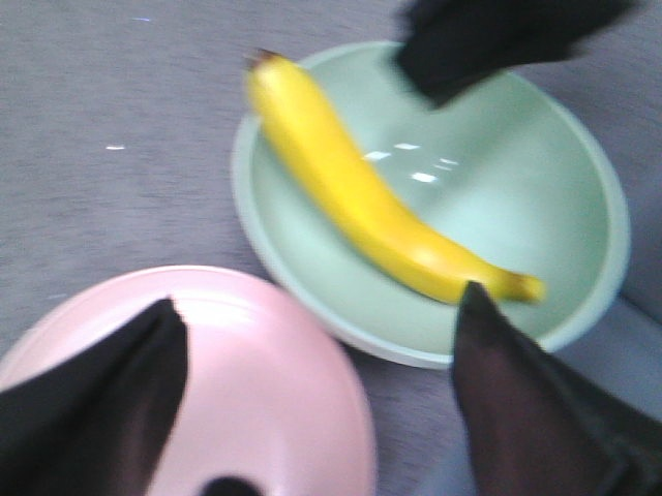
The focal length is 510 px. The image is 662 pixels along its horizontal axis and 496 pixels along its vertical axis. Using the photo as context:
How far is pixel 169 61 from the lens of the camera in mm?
424

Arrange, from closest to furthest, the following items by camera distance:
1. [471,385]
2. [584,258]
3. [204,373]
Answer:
1. [471,385]
2. [584,258]
3. [204,373]

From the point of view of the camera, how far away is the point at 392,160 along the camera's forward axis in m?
0.354

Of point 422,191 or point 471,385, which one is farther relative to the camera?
point 422,191

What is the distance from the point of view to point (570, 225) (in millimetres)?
284

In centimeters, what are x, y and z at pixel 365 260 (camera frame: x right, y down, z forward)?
(2.1, 2.3, 32.0)

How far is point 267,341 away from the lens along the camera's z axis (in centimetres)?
29.9

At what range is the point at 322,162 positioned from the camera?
269mm

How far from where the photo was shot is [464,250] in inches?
11.45

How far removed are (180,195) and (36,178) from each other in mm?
100

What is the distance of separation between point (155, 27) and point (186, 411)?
0.329 metres

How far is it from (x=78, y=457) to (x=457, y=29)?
189mm

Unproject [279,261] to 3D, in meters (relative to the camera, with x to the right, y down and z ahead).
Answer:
(-0.024, 0.017, 0.229)

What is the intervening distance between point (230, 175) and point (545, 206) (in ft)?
0.697

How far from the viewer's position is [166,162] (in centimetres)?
37.0

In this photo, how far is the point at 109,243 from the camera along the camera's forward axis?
1.093 ft

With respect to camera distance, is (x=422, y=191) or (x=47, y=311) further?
(x=422, y=191)

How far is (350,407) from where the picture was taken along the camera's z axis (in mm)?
274

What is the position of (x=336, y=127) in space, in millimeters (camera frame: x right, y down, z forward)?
(3, -53, 273)

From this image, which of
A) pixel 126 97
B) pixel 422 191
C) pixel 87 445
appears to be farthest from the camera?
pixel 126 97

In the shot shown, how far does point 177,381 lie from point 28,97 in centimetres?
37.3

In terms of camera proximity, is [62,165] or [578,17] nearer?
[578,17]
